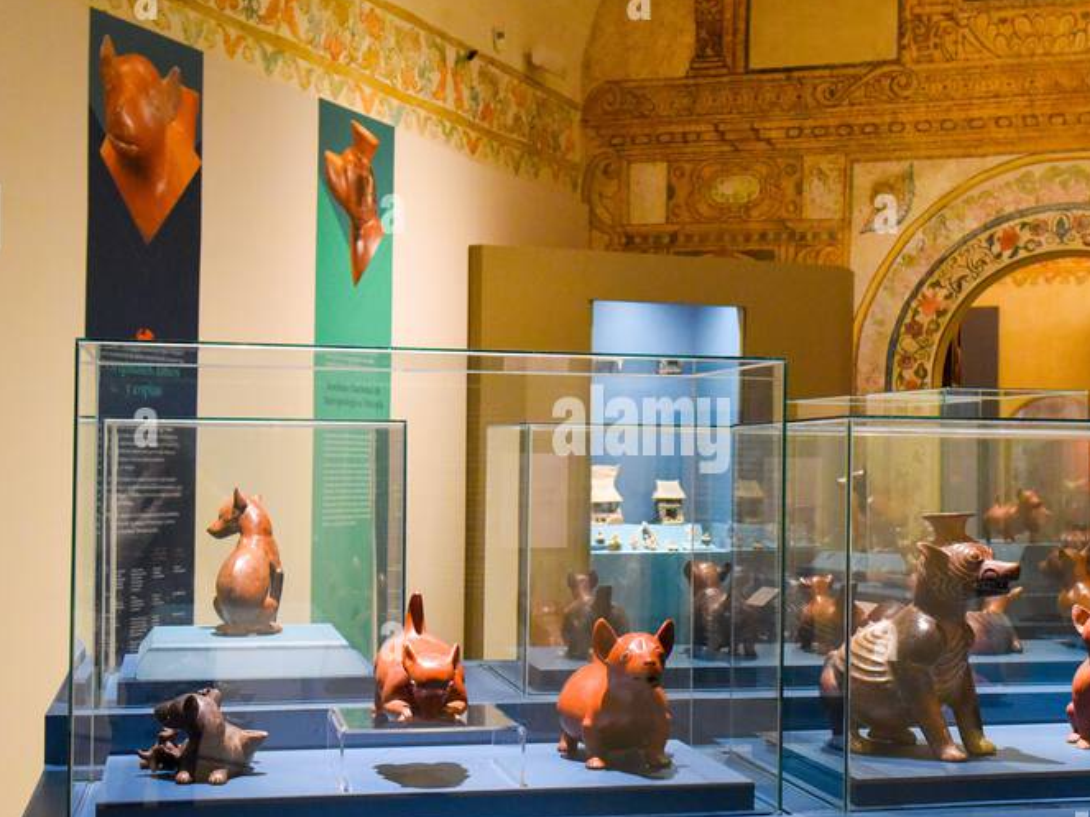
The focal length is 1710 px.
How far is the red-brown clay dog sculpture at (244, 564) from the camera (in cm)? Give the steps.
Edges: (237, 488), (248, 636)
Actual size: about 31.5 cm
Size in pixels = sqrt((248 - 237)^2 + (636 - 488)^2) = 148 px
Depth = focal length * actual size / size in pixels = 1710 * 31.5 / 148 = 364.0 cm
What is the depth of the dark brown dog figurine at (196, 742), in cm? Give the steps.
Edges: (156, 735), (268, 735)
Actual size: about 20.6 cm
Size in pixels = 268 - 156 = 112 px
Depth = focal length * actual size / size in pixels = 1710 * 20.6 / 112 = 314.5 cm
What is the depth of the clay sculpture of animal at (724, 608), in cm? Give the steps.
Edges: (713, 559), (713, 655)
Actual size: about 19.8 cm
Size in pixels = 655 - 559 = 96 px
Depth = focal length * actual size / size in pixels = 1710 * 19.8 / 96 = 352.7 cm
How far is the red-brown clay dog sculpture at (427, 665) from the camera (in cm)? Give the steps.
Edges: (419, 592), (419, 722)
Actual size: about 26.5 cm
Size in pixels = 722 - 592 = 130 px
Depth = focal length * actual size / size in pixels = 1710 * 26.5 / 130 = 348.6 cm
